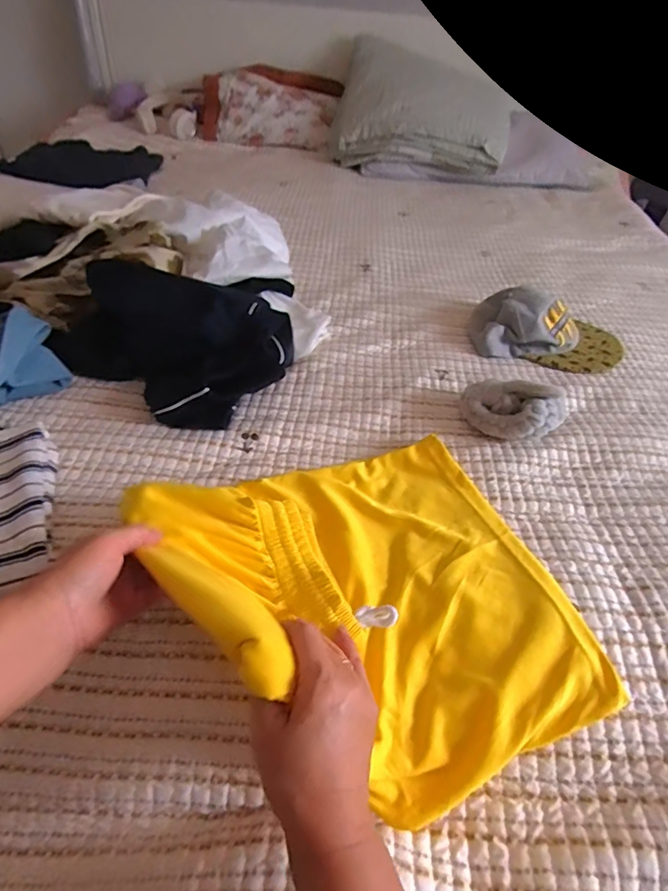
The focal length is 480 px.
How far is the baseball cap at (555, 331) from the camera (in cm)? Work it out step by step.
Edge pixels: (469, 321), (624, 349)
Physical span ≈ 26.4 cm
Span in the image = √((624 - 469)² + (349 - 321)²) = 158 px
Distance = focal length × physical span / span in the image = 480 × 26.4 / 158 = 80.2 cm
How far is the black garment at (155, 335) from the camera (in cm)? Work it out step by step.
Edge pixels: (50, 334), (292, 364)
Physical span ≈ 36.4 cm
Span in the image = √((292 - 50)² + (364 - 334)²) = 244 px
Distance = focal length × physical span / span in the image = 480 × 36.4 / 244 = 71.6 cm
